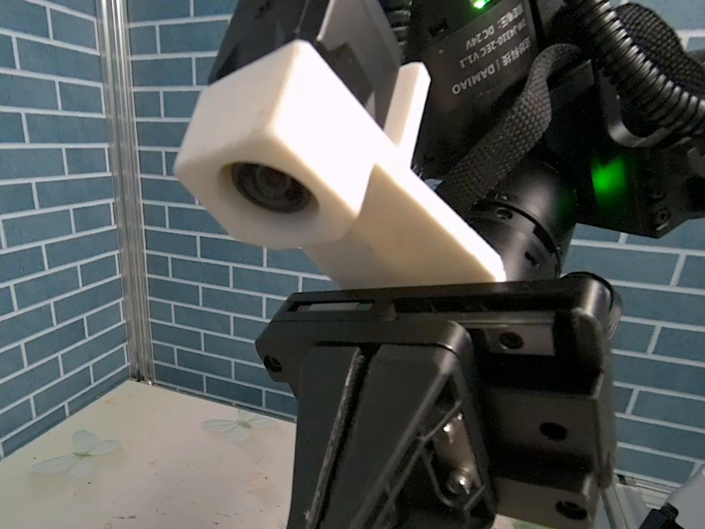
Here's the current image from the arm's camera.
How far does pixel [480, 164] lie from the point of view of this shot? 17.0 centimetres.
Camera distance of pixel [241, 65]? 10.2 centimetres.
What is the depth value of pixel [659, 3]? 59.7 centimetres.
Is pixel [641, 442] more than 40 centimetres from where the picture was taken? Yes.
